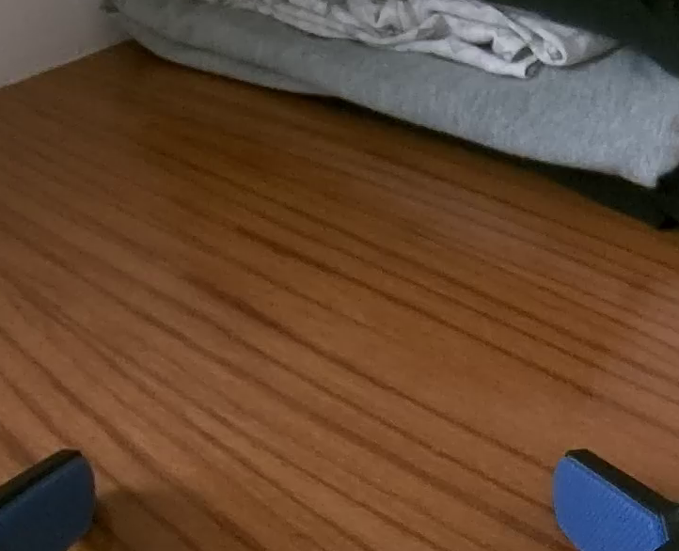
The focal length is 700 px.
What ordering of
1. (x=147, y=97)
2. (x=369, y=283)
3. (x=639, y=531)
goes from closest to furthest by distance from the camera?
(x=639, y=531)
(x=369, y=283)
(x=147, y=97)

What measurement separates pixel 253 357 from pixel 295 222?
74mm

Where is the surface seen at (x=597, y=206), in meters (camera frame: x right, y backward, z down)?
(0.105, -0.270, -0.029)

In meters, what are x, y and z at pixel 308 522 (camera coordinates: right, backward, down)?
(-0.007, -0.158, 0.058)

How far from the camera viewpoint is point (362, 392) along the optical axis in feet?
0.634

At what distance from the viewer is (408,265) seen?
241 mm

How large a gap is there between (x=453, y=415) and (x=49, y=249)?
0.547ft

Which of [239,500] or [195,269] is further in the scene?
[195,269]

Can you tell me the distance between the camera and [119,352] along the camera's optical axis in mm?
208

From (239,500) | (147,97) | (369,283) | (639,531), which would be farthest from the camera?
(147,97)

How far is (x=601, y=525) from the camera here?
10.6 cm

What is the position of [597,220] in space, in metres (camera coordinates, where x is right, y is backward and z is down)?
(0.101, -0.262, -0.022)

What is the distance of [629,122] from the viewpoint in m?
0.247

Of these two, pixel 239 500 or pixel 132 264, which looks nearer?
pixel 239 500

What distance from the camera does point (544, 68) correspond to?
10.75 inches

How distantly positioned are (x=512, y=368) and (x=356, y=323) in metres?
0.050

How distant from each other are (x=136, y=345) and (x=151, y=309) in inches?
0.71

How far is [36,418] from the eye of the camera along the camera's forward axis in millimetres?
186

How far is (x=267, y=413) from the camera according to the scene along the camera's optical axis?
0.615 feet

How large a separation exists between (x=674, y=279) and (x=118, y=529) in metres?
0.200

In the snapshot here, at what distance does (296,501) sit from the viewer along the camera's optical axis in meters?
0.163

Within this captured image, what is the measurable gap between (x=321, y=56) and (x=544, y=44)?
11.4cm

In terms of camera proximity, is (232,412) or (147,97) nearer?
(232,412)
